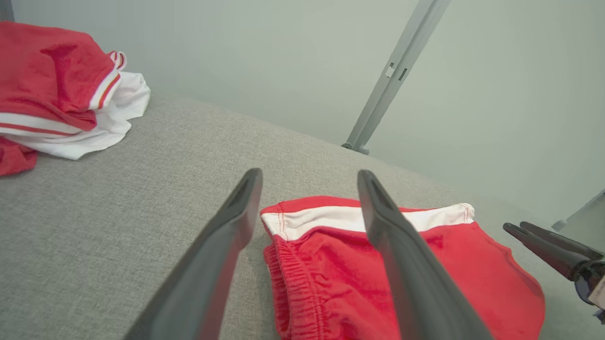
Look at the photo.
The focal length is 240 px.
Tell me the distance from the viewpoint to point (565,138).
75.2 cm
Could you tell me how far apart point (494,238) and point (419,169) really are?
50.5 cm
depth from camera for point (494,238)
35.9 cm
Say the depth of point (206,173).
25.4 cm
Taking 39 cm as the threshold, is point (317,43) beyond it from the camera?
yep
Estimate the distance that separates point (206,173) and point (344,149).
24.9 cm
